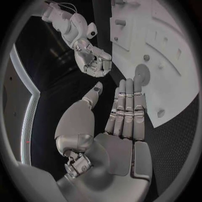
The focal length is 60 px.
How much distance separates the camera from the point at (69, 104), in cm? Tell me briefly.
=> Maybe 77.0 cm.
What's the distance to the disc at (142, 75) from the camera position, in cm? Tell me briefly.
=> Its depth is about 14.7 cm.
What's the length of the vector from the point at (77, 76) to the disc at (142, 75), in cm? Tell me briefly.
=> 117.0 cm or so.
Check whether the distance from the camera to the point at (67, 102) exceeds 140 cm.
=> no
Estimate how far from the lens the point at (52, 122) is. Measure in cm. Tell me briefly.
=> Its depth is about 66.2 cm.
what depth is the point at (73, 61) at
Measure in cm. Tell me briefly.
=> Depth: 103.8 cm.
